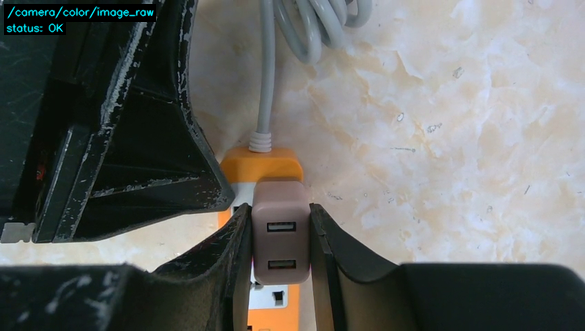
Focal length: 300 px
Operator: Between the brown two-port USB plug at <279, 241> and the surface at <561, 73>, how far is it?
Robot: 22.3 centimetres
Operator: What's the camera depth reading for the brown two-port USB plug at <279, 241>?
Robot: 12.7 centimetres
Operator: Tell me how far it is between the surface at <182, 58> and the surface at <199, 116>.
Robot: 10.5 centimetres
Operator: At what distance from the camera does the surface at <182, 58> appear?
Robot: 8.4 centimetres
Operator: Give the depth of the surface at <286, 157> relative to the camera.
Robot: 16.7 centimetres
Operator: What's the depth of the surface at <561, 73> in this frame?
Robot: 20.0 centimetres
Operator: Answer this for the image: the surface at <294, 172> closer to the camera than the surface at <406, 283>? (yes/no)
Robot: no
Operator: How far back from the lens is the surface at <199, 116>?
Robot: 18.6 centimetres
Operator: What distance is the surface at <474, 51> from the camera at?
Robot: 19.2 centimetres
